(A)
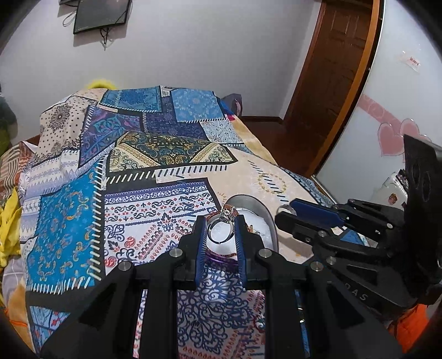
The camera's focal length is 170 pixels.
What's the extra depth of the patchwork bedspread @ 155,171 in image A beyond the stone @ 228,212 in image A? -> 1.8 inches
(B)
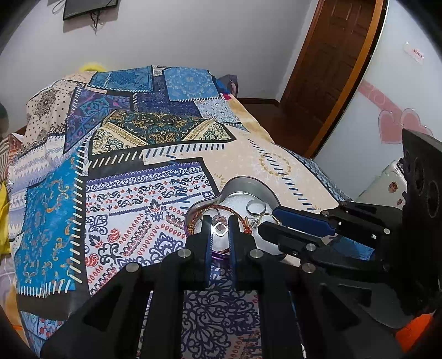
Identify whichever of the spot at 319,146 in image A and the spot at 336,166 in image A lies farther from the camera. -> the spot at 319,146 in image A
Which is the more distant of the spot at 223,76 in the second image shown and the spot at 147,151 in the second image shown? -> the spot at 223,76 in the second image shown
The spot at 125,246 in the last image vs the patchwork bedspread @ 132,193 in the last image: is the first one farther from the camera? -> no
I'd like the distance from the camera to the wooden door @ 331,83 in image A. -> 51.5 inches
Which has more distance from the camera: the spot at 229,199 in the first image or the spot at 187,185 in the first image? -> the spot at 187,185 in the first image
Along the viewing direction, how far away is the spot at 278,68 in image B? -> 64.4 inches
